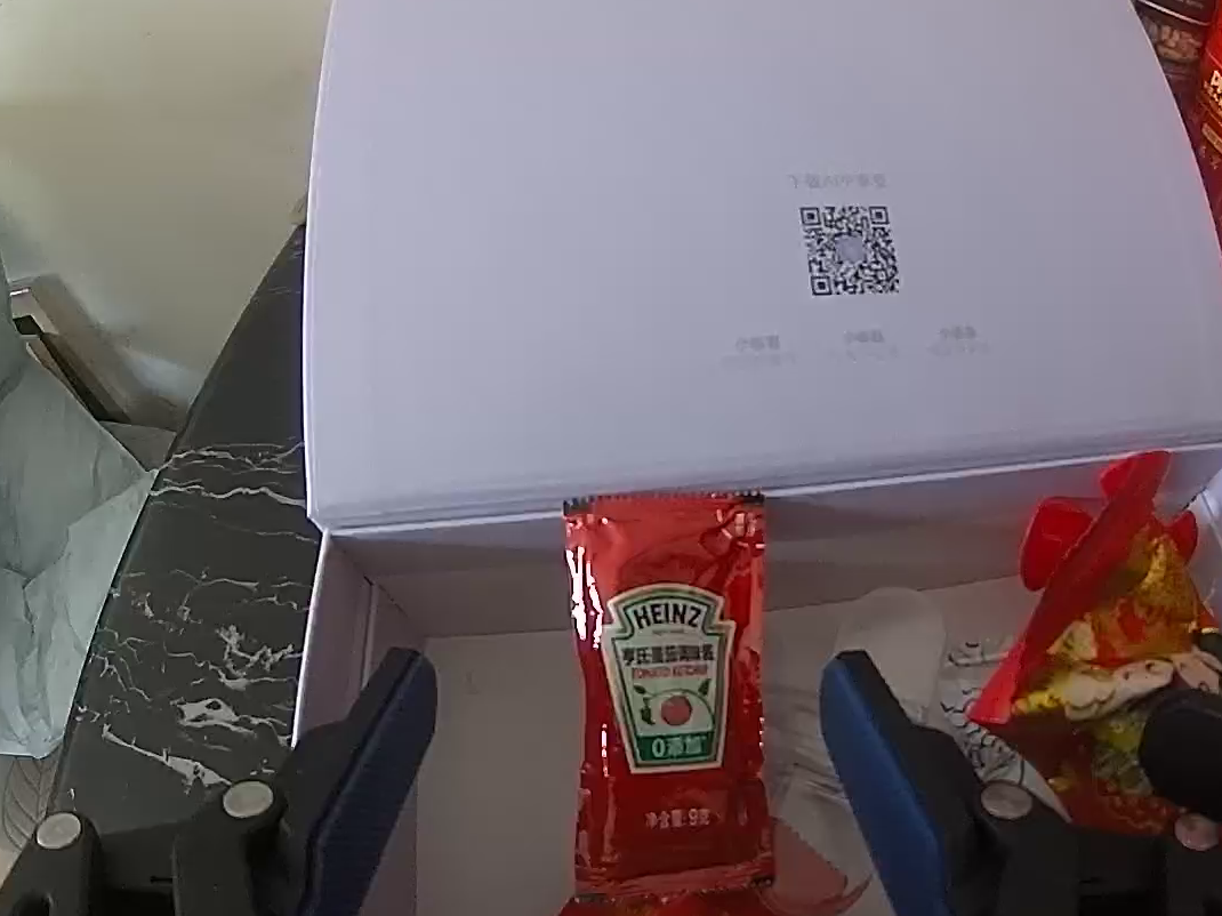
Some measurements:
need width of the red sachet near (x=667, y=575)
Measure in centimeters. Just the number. 3.2
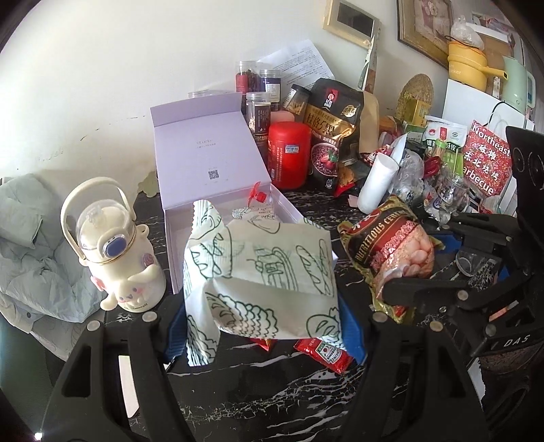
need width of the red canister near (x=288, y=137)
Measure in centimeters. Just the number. 9.7
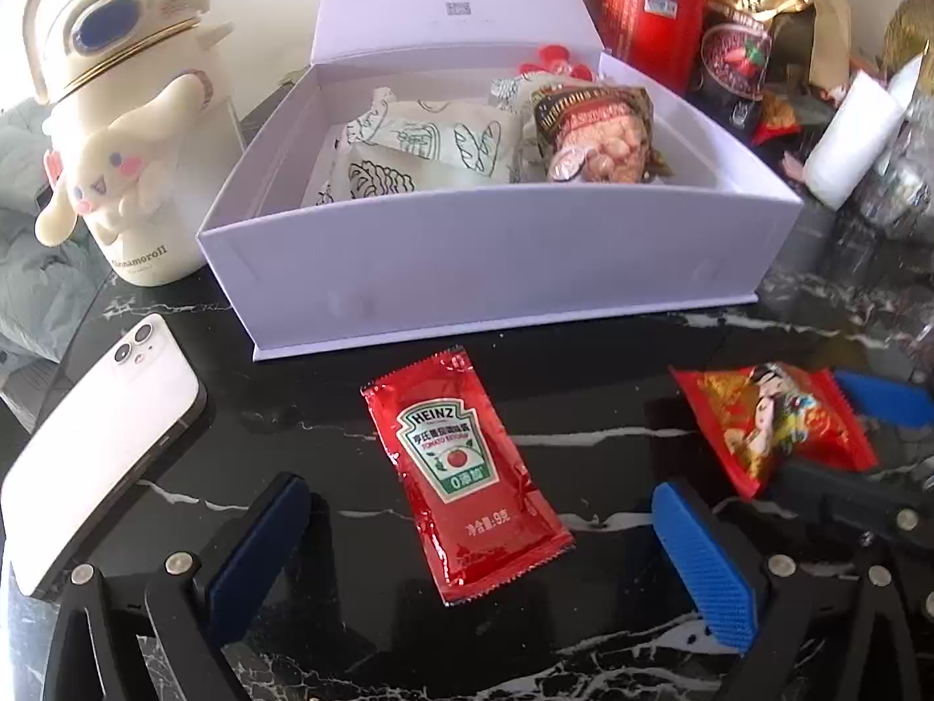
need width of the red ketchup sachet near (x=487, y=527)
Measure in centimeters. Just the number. 3.5
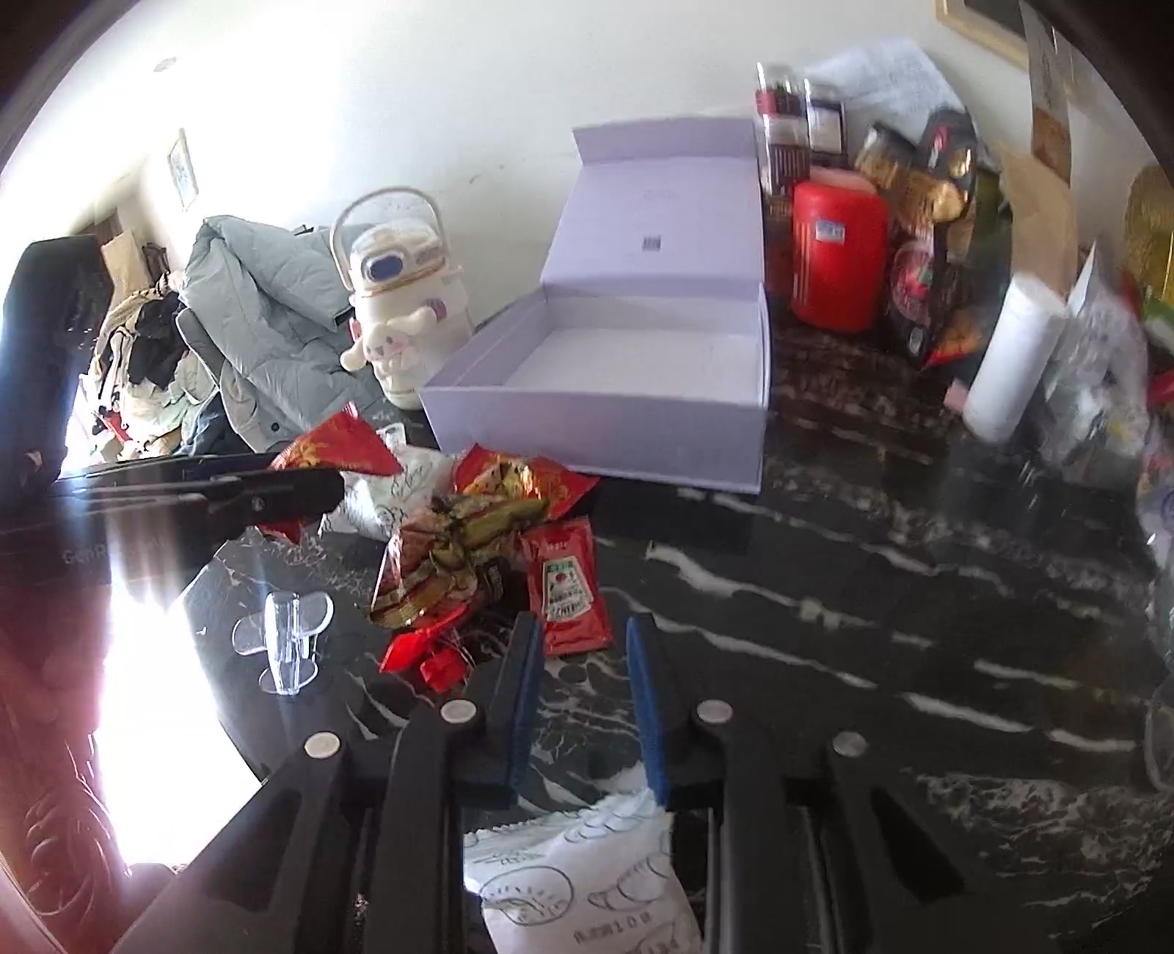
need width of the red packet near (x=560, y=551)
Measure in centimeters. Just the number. 3.4
